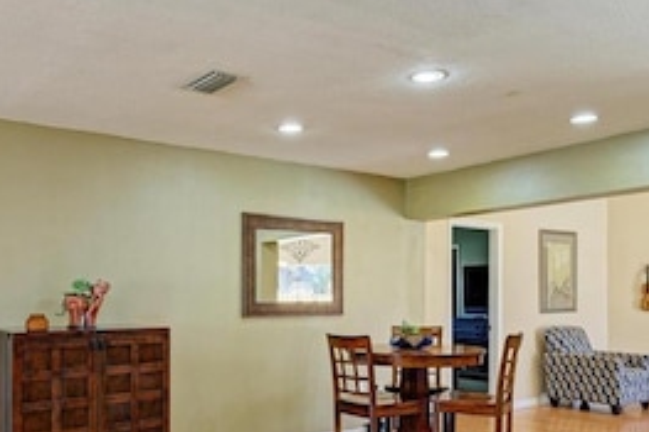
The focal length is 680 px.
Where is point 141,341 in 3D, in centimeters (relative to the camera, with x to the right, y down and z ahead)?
(-117, 82, 424)

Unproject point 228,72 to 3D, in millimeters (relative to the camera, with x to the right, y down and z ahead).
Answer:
(-500, -711, 3553)

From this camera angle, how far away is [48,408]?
12.6ft

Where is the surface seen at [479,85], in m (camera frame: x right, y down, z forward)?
(0.82, -0.67, 3.77)

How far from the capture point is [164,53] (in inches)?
128

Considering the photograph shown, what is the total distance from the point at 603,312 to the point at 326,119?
597 centimetres

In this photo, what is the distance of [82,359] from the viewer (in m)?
3.98

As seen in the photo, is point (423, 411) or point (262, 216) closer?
point (423, 411)

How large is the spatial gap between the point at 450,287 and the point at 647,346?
3.02 m

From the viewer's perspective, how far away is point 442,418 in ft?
15.3

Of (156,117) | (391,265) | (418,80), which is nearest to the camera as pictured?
(418,80)

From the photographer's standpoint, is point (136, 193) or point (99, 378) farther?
point (136, 193)

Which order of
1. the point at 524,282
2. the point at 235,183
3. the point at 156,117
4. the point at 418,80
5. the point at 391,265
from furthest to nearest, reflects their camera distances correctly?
the point at 524,282, the point at 391,265, the point at 235,183, the point at 156,117, the point at 418,80

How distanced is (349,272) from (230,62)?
3095mm

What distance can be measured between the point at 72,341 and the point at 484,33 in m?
2.80

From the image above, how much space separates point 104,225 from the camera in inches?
187

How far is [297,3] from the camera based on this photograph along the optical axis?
2.74 meters

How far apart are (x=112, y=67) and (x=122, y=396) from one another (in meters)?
1.99

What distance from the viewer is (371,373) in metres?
4.14

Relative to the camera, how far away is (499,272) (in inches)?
301

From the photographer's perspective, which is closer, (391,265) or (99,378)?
(99,378)

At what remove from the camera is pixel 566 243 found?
8460mm

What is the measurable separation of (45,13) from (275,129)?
2091mm
